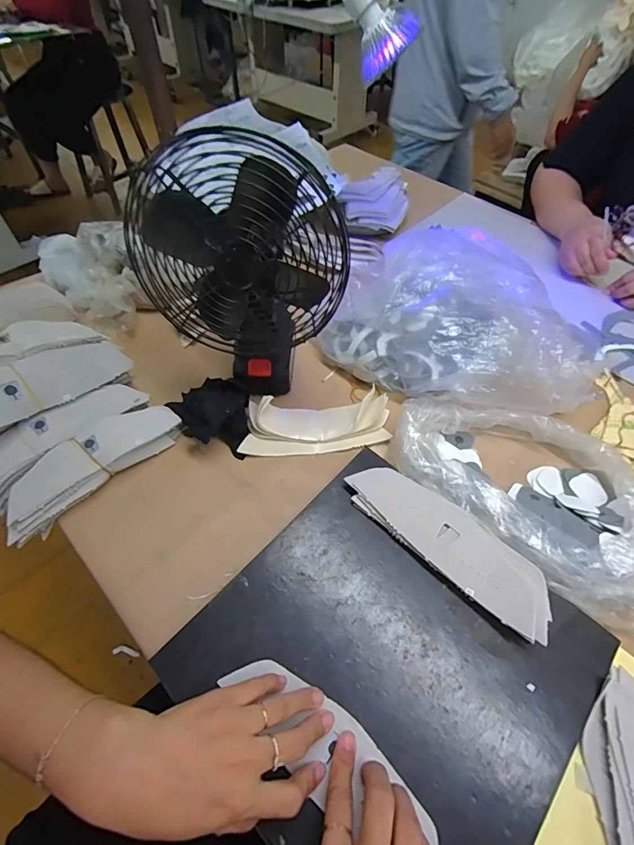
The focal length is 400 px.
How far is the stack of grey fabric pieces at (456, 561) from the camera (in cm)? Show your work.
Opposite edges: (346, 476), (547, 634)
True size ≈ 25.7 cm
Size in the image = √((547 - 346)² + (634 - 476)²) = 256 px
Distance = focal length · true size / size in the image = 400 · 25.7 / 256 = 40.2 cm
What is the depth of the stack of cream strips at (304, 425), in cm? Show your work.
Opposite edges: (237, 447), (391, 436)
True size ≈ 19.6 cm
Size in the image = √((391 - 237)² + (447 - 436)²) = 154 px
Distance = focal length · true size / size in the image = 400 · 19.6 / 154 = 50.9 cm
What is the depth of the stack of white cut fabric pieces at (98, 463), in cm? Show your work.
Opposite edges: (6, 539), (178, 417)
True size ≈ 24.8 cm
Size in the image = √((178 - 6)² + (539 - 417)²) = 211 px
Distance = focal length · true size / size in the image = 400 · 24.8 / 211 = 47.0 cm
